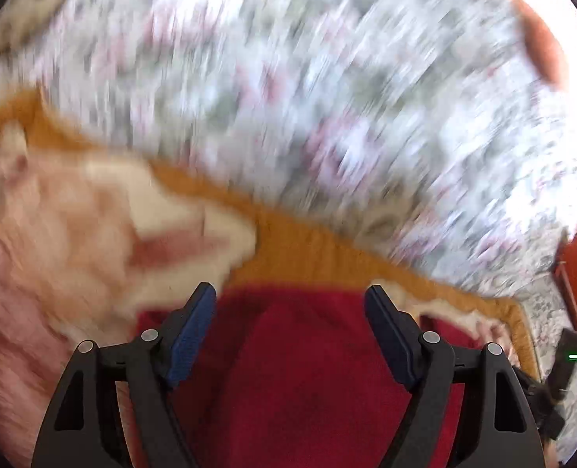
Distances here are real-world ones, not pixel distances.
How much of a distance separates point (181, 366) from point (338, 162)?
229 millimetres

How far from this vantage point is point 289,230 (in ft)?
0.827

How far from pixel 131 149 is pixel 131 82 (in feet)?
0.262

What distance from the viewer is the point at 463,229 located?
288 mm

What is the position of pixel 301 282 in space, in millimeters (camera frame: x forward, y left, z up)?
(214, -11, -43)

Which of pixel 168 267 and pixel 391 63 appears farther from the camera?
pixel 391 63

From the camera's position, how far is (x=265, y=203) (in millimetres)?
261

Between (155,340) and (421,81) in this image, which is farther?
(421,81)

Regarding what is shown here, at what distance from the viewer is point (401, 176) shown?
251 millimetres

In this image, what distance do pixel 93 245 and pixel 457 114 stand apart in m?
0.417

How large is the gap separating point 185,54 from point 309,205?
0.716ft

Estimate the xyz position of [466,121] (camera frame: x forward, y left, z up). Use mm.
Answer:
(239, -245, 154)

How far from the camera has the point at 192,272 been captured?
0.166 m

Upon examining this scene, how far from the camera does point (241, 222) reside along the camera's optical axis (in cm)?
22.9

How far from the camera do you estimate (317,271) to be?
0.233 m

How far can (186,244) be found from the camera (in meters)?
0.180

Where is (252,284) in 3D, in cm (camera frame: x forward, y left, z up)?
(18.5, 2.8, -4.0)

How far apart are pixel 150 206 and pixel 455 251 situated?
1.290 feet

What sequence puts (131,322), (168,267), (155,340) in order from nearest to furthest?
(155,340) → (131,322) → (168,267)

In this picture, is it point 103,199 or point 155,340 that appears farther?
point 103,199

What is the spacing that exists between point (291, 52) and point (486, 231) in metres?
0.381

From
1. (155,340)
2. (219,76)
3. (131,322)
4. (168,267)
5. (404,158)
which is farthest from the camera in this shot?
(404,158)

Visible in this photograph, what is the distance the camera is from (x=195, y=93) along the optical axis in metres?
0.203
